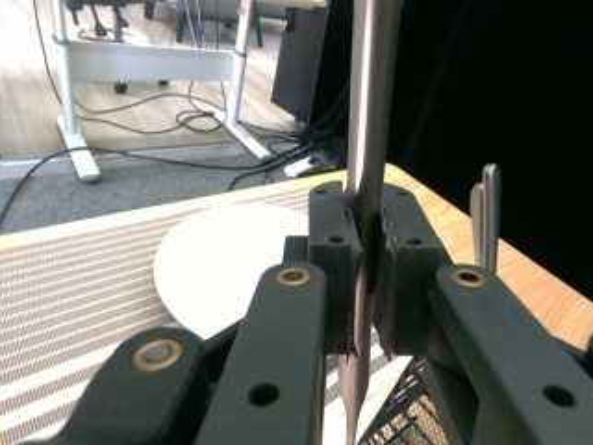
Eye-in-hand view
the depth at the spot at x=123, y=201? Answer: About 1.53 m.
Give the depth of the spot at x=556, y=323 relative to the camera. Answer: About 0.47 m.
Which is farther out, the spot at x=482, y=156 or the spot at x=6, y=158? Answer: The spot at x=6, y=158.
